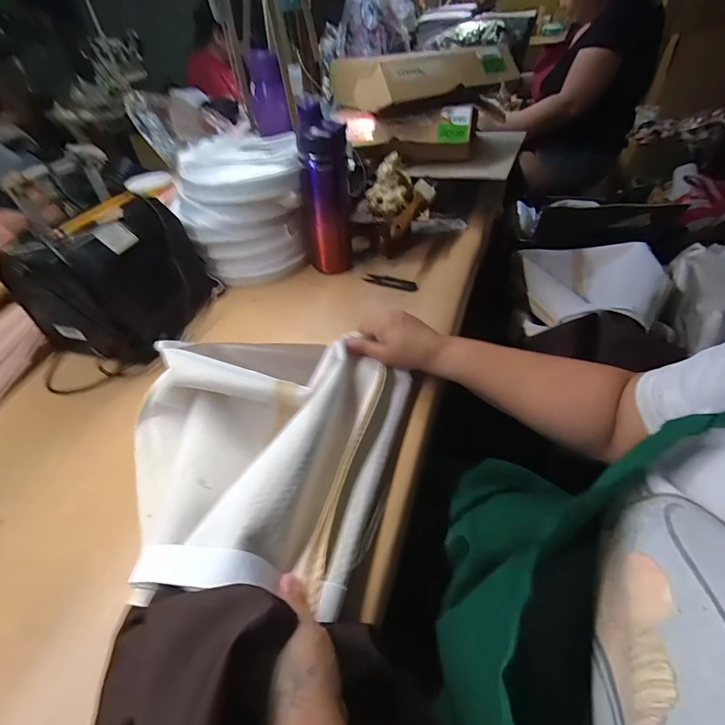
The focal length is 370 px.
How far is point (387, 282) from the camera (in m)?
0.59
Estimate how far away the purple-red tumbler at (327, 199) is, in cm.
57.0
